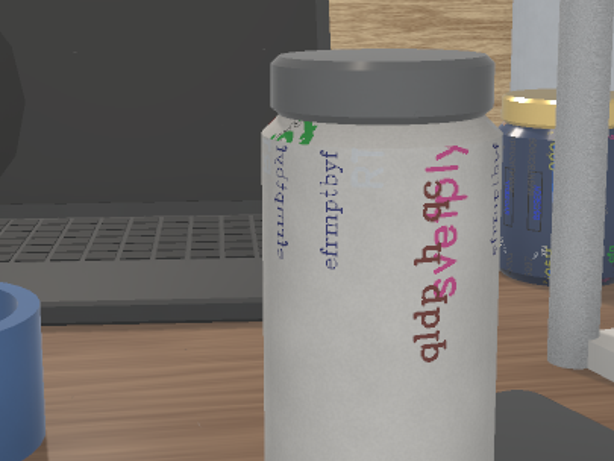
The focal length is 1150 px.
Q1. What is the distance between the jar near (381, 311) and the surface at (451, 159), measured point to point?
A1. Approx. 40 millimetres.

Q2. How far is the surface at (225, 132) from me, looking through this camera?
A2. Approx. 756 millimetres.

Q3. how far is it the surface at (225, 132) to the surface at (470, 445)
A3. Approx. 485 millimetres.

Q4. is the surface at (529, 429) further away than 200 millimetres from cam
Yes or no?
A4. Yes.

Q5. Distance between the surface at (543, 179) and the surface at (17, 299) please
A5. Approx. 298 millimetres.

Q6. From the camera, how far is the jar near (381, 311)?
A6. Approx. 279 millimetres.

